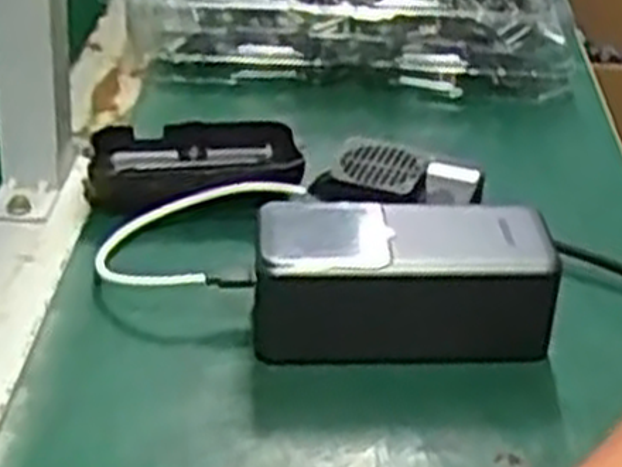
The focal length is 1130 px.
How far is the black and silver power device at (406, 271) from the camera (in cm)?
49.9
